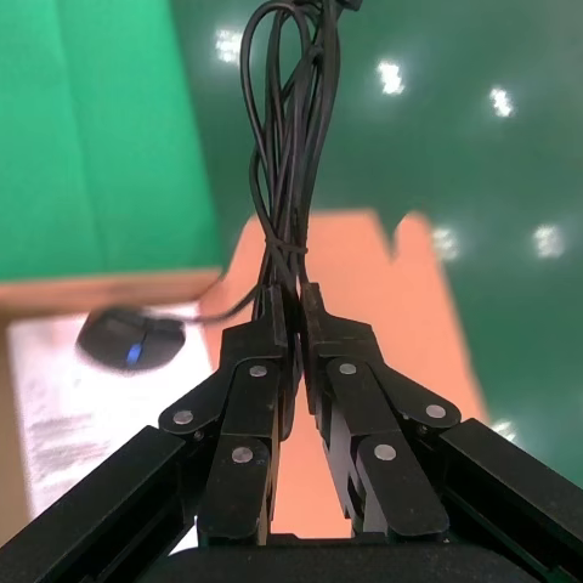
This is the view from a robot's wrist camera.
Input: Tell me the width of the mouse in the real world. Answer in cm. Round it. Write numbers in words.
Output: five centimetres
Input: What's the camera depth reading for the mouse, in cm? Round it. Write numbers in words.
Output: thirty-nine centimetres
